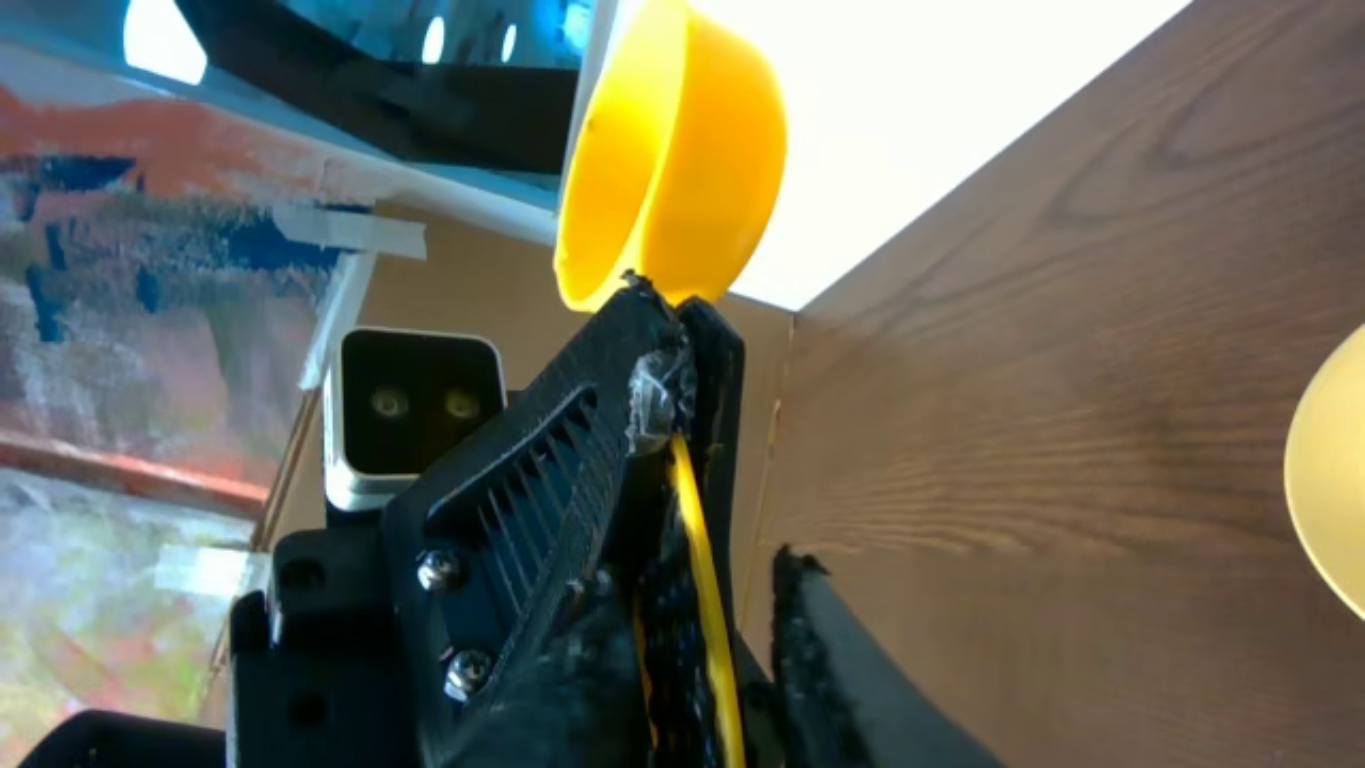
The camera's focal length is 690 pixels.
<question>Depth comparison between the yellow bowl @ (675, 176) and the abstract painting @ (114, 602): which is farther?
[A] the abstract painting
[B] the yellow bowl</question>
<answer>A</answer>
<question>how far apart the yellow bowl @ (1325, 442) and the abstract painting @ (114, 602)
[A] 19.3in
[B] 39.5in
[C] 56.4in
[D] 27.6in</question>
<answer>B</answer>
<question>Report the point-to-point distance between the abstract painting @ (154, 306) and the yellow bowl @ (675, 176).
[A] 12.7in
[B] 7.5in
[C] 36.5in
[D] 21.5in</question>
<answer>C</answer>
